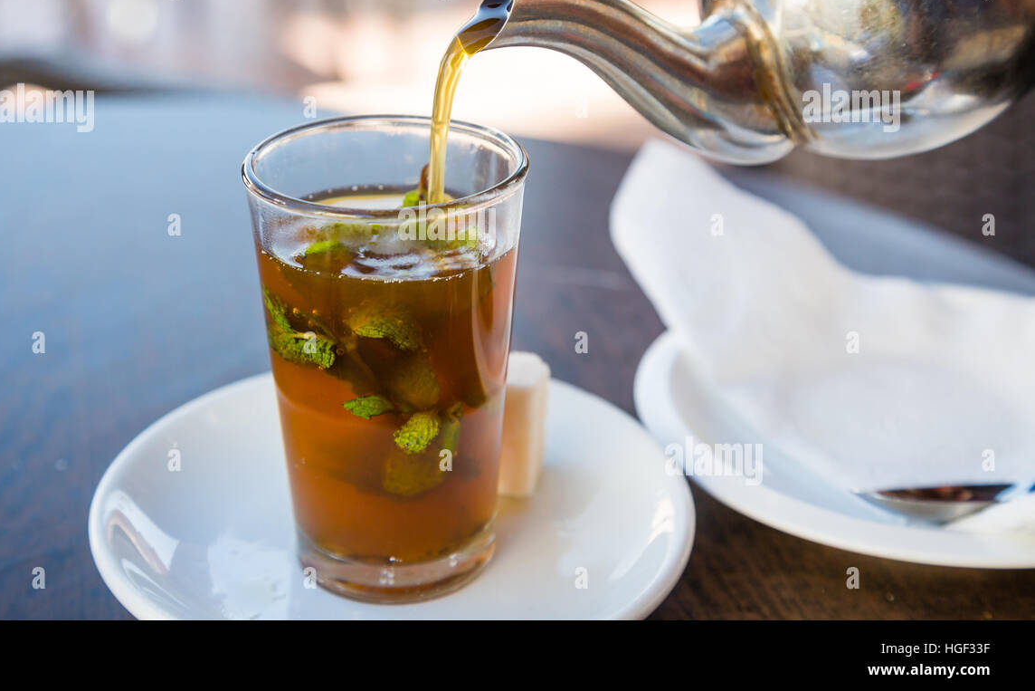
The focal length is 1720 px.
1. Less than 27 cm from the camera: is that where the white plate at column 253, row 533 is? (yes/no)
no
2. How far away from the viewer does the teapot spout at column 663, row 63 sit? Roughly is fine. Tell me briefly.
Around 42 cm.
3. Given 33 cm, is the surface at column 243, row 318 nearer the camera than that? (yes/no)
no
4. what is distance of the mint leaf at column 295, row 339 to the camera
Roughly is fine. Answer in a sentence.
I'd estimate 39 cm.
